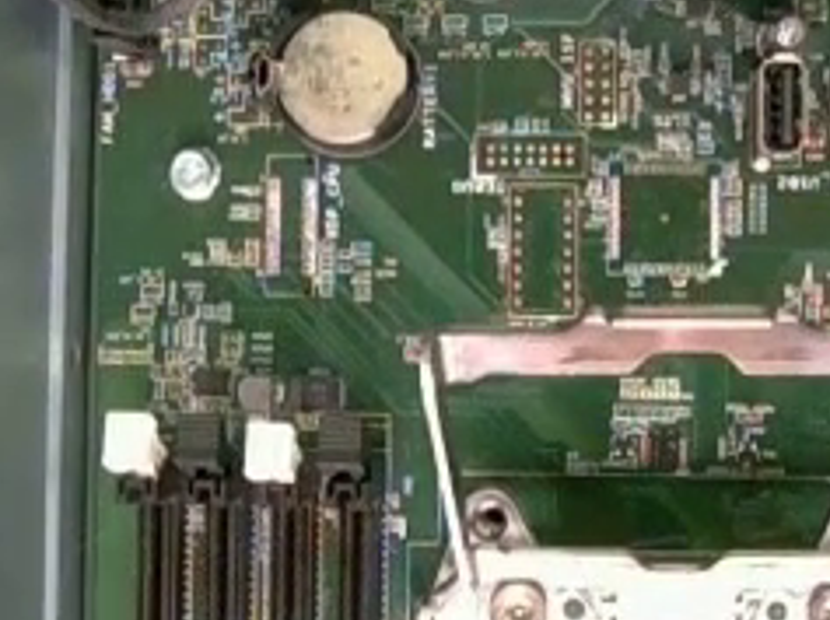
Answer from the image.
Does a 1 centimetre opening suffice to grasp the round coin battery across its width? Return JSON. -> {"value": false}
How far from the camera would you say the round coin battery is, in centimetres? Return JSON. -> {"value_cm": 20.8}
